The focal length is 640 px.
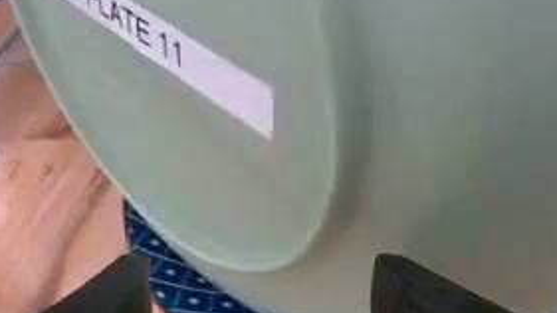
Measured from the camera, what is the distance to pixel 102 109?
17.6cm

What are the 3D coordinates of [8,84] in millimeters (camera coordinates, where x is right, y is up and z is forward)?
(-167, 45, 377)

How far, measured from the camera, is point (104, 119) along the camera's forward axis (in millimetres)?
178

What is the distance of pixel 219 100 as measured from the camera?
5.22 inches

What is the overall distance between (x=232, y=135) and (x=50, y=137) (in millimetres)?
215

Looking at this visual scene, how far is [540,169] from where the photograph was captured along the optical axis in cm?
11.0

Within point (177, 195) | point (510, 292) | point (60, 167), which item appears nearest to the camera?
point (510, 292)

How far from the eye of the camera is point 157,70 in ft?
0.47

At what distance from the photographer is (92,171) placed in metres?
0.29

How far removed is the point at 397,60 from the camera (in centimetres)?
10.2

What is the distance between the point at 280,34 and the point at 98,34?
6.5 cm

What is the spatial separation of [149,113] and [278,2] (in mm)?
63

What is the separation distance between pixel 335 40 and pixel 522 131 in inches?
1.27

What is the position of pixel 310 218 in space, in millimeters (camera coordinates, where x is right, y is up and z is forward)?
(6, -13, 130)

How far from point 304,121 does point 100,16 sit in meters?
0.06

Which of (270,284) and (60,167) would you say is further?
(60,167)

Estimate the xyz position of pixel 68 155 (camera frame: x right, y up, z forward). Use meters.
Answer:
(-0.105, 0.001, 0.308)

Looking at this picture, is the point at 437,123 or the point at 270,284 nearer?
the point at 437,123

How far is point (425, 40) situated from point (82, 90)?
0.359 ft

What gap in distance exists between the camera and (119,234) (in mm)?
259

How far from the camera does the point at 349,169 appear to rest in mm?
115

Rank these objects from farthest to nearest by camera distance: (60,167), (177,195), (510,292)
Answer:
1. (60,167)
2. (177,195)
3. (510,292)
